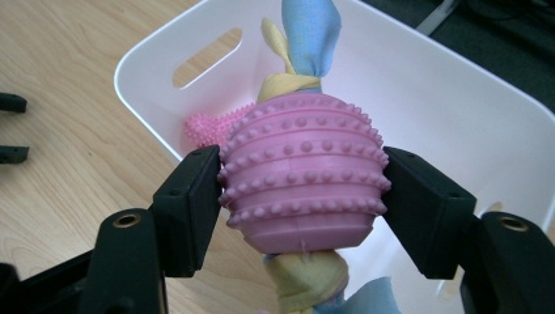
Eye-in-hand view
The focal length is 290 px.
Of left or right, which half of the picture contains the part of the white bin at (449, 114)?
right
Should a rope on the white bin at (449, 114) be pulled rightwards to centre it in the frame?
no
